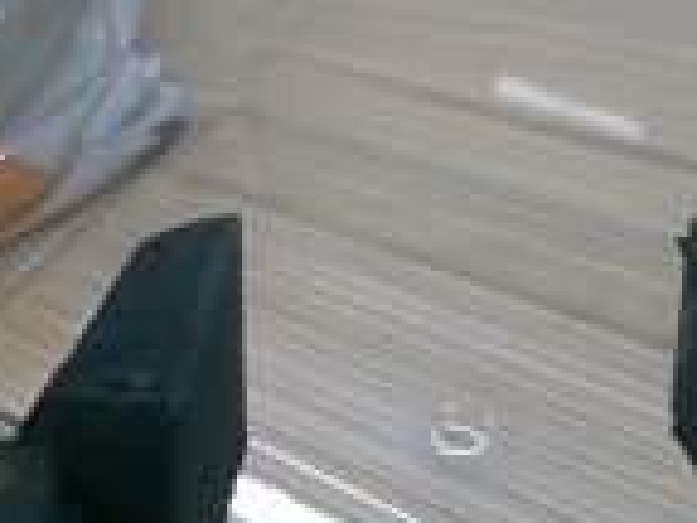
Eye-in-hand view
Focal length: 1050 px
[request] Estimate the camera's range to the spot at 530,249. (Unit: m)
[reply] roughly 0.263 metres
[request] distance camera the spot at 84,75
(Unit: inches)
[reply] roughly 11.2 inches
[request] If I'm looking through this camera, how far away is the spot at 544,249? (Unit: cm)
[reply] roughly 26.2 centimetres
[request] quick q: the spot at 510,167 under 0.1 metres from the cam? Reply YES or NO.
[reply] NO
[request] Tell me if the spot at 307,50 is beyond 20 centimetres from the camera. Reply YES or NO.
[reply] YES
